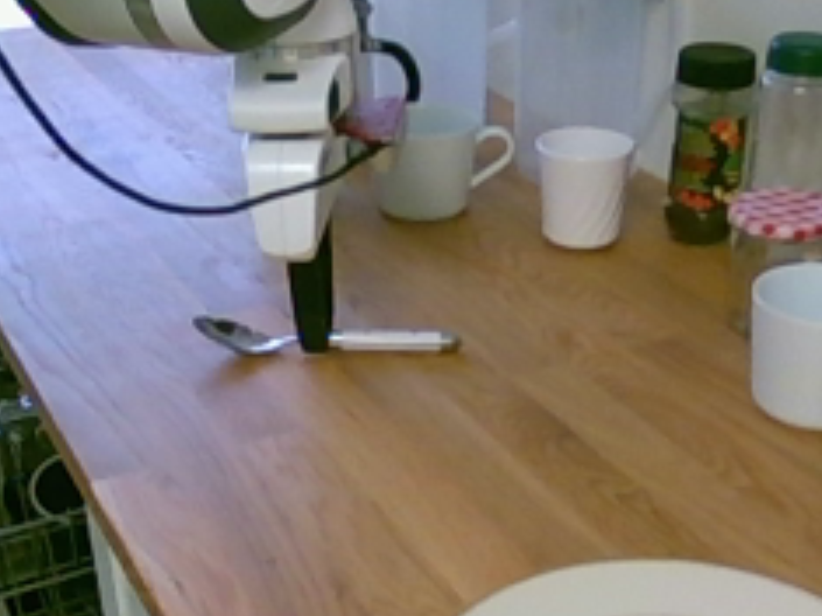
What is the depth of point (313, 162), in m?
0.839
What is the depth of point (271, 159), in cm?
84.0
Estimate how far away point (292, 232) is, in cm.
85.5
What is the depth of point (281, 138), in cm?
84.6
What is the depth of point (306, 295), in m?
0.938
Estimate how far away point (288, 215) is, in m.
0.850
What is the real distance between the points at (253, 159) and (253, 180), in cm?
1.3
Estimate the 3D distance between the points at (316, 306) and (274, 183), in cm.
11.9
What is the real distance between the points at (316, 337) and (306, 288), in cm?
4.1
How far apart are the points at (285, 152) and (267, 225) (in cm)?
4.7
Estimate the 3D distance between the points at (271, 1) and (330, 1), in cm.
8.1
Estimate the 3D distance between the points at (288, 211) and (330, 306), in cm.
17.2
